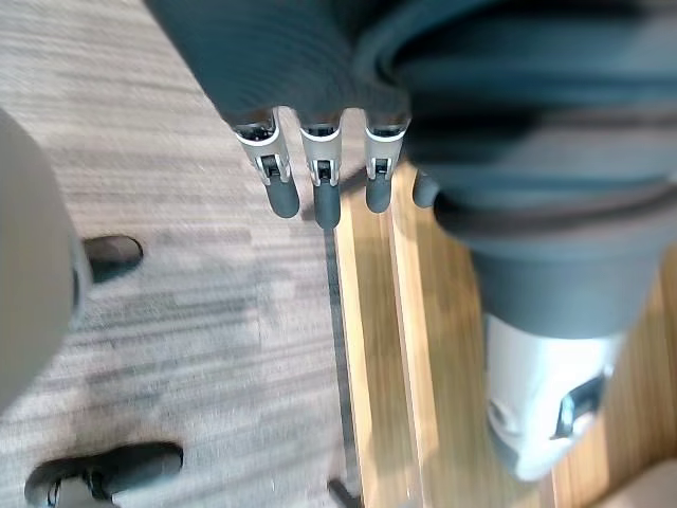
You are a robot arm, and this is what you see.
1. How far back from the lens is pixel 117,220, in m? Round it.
0.49 m
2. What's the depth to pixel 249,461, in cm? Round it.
55 cm
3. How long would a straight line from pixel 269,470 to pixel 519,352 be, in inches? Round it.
25 in
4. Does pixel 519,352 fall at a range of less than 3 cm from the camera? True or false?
False
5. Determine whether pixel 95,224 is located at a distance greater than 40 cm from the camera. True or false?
True
